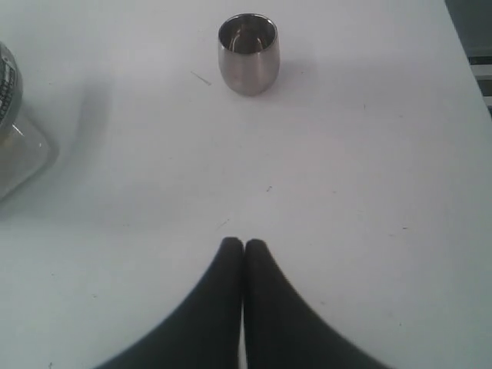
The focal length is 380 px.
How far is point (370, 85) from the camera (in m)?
0.467
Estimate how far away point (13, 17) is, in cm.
60.1
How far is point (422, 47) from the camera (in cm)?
48.9
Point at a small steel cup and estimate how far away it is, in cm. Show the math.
Location: (248, 36)
Endpoints: (219, 54), (279, 54)
Size in the image = 279 - 219 = 60 px
Actual size ≈ 6.9 cm
Depth = focal length · actual size / size in the image = 380 · 6.9 / 60 = 43.7 cm
